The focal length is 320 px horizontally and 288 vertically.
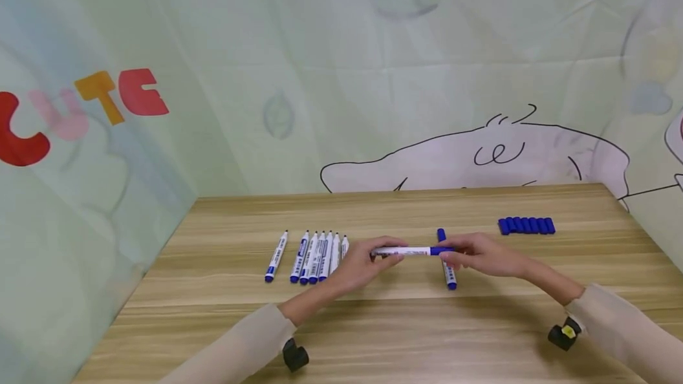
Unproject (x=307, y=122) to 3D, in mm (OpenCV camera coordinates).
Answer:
(-69, -158, 651)

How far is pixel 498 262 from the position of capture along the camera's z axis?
438 millimetres

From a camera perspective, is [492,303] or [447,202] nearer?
[492,303]

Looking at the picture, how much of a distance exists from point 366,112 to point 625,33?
1.561ft

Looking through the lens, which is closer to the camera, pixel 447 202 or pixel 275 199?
pixel 447 202

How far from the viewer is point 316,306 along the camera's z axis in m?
0.457

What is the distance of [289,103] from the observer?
24.45 inches

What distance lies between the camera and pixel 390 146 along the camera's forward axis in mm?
670

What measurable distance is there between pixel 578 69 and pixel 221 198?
816mm

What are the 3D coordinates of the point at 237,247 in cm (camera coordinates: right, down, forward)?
(-20.7, 12.5, 68.0)

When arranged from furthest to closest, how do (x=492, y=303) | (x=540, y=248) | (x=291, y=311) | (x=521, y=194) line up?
(x=521, y=194) > (x=540, y=248) > (x=492, y=303) > (x=291, y=311)

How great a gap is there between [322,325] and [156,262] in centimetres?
37.8

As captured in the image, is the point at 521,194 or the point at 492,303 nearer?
the point at 492,303

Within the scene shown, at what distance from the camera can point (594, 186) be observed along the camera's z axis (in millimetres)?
686

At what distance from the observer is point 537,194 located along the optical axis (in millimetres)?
687

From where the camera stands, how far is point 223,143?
71.4 centimetres

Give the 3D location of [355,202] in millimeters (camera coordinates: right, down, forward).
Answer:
(35, 26, 739)

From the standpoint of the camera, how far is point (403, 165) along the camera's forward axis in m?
0.709

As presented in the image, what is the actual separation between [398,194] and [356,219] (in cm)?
13.3

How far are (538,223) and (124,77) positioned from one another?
2.785 feet

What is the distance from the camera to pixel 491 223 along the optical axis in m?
0.640

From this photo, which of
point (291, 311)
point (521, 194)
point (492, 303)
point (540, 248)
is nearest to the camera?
point (291, 311)

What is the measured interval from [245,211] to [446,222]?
45.0cm
